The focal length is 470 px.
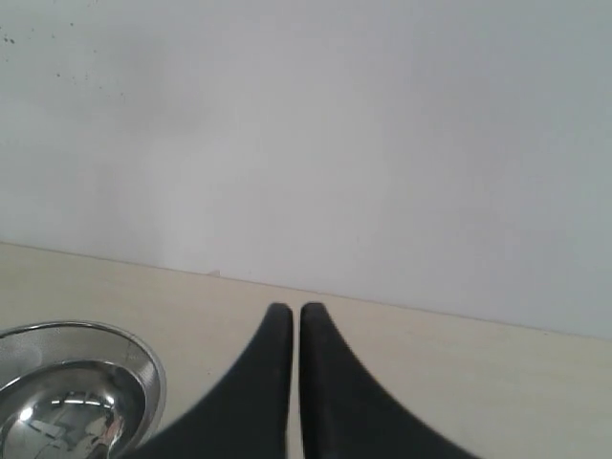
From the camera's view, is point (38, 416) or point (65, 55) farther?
point (65, 55)

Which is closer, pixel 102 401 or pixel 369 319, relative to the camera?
pixel 102 401

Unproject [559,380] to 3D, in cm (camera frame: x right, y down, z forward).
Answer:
(31.3, 20.9, 58.4)

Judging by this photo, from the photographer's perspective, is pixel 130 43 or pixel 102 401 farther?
pixel 130 43

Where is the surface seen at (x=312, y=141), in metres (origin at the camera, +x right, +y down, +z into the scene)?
(0.010, -0.091, 0.619)

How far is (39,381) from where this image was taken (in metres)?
0.431

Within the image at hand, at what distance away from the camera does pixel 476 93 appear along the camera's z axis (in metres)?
0.561

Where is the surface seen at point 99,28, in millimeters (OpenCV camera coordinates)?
(-261, -232, 608)

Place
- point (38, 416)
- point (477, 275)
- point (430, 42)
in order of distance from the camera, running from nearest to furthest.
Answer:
point (38, 416) < point (430, 42) < point (477, 275)

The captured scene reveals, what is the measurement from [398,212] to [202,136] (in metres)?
0.286

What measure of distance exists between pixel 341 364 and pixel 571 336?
27.85 inches

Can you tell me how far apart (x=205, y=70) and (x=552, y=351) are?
58.7 cm

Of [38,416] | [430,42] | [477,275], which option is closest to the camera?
[38,416]

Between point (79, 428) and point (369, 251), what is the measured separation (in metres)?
0.408

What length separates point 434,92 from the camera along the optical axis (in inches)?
22.37

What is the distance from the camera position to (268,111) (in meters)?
0.612

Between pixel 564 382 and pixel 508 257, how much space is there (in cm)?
16.4

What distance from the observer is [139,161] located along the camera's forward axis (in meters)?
0.674

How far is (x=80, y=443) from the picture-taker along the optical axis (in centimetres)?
40.3

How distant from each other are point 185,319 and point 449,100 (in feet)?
1.441

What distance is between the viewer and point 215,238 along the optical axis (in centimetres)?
70.5

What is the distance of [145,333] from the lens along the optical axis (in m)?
0.602

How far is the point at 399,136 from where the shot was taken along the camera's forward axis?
0.597m
